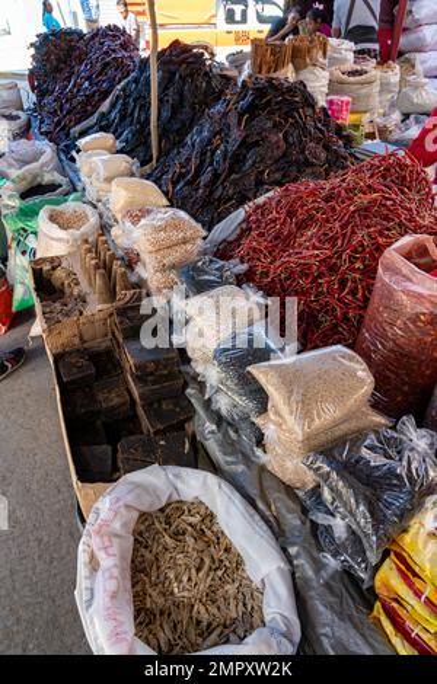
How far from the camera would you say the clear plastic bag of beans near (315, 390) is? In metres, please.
Somewhere near 1.256 metres.

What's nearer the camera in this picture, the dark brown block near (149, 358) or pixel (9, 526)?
Going with the dark brown block near (149, 358).

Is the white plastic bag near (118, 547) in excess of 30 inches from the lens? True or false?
true

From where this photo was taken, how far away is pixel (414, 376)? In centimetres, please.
142.3 centimetres.

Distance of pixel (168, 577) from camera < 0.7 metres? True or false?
false

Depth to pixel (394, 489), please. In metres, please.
The camera is 1.155 metres from pixel (394, 489).

